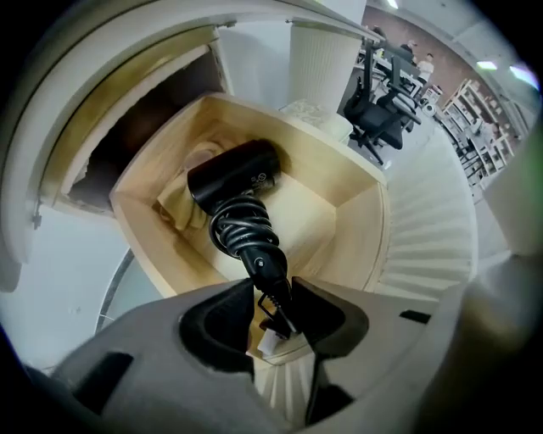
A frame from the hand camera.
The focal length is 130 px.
1. Estimate the camera's range to point (206, 227).
about 20.4 cm
2. If I'm looking through this camera, how far away is point (290, 249)?
about 19.9 cm
3. Estimate the true distance between point (310, 230) and point (176, 172).
about 26.2 cm
4. does point (243, 248) sit closer to the lens than point (269, 141) does
yes
5. Is point (310, 230) less than 30 cm from the camera?
yes
6. whether point (176, 172) is farther from the viewer than point (349, 291)
yes
